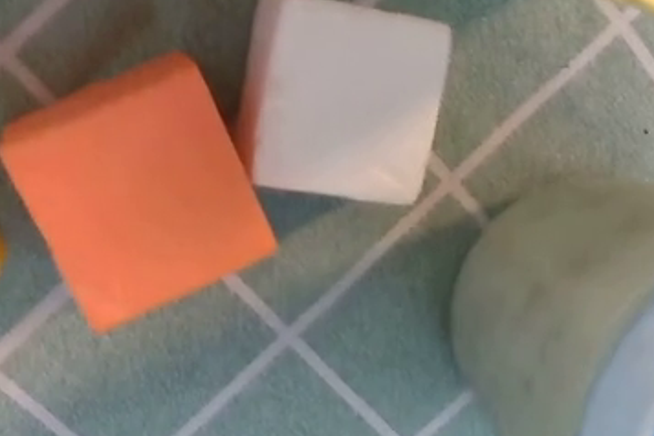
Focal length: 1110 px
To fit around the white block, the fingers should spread 35 mm.
